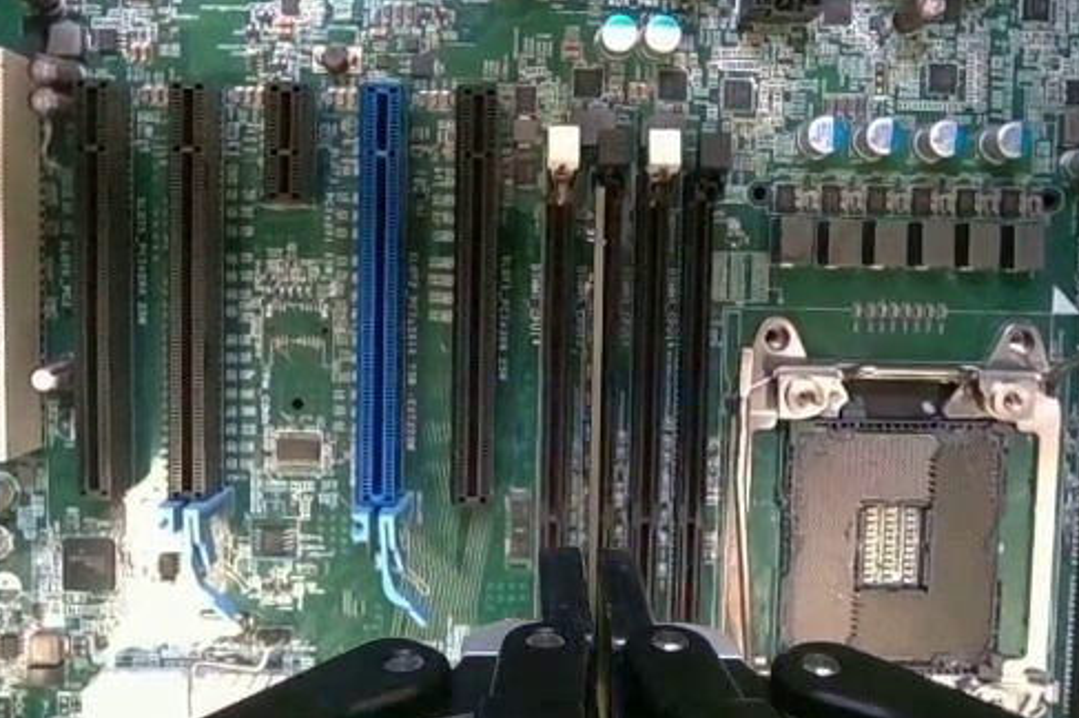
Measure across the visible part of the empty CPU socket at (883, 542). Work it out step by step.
True size ≈ 4.8 cm
Endpoints: (789, 538), (995, 547)
Size in pixels = √((995 - 789)² + (547 - 538)²) = 206 px
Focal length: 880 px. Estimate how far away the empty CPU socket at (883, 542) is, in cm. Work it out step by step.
Distance = focal length · true size / size in pixels = 880 · 4.8 / 206 = 20.5 cm
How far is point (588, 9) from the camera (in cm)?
19.3
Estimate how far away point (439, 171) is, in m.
0.195
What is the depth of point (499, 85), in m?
0.194
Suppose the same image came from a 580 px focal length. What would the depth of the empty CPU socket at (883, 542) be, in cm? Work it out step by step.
Distance = focal length · true size / size in pixels = 580 · 4.8 / 206 = 13.5 cm
